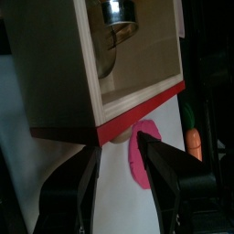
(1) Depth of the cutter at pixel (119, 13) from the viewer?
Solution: 115 mm
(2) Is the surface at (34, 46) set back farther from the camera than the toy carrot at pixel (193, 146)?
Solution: no
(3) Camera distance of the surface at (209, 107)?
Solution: 635 mm
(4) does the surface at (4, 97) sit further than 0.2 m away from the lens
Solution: no
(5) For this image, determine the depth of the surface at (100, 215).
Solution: 180 mm
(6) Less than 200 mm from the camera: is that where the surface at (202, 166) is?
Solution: yes
